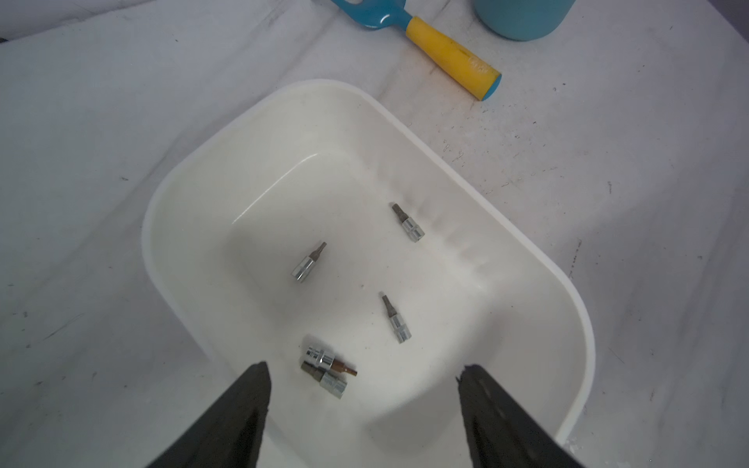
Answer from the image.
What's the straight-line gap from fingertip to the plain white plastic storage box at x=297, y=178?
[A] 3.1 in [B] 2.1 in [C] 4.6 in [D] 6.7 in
[D]
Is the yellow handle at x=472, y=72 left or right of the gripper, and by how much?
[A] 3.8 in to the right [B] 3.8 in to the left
[A]
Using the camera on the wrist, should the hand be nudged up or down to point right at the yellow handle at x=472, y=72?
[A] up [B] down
[A]
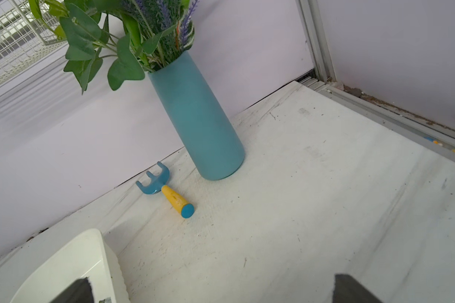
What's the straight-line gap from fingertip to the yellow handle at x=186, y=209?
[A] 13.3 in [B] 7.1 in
[A]
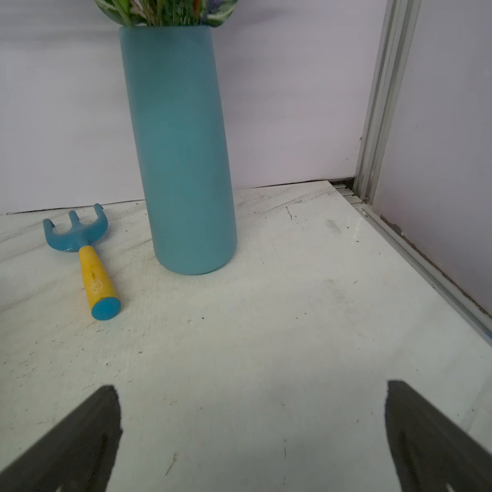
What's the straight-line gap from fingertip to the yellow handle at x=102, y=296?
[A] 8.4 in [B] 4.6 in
[A]
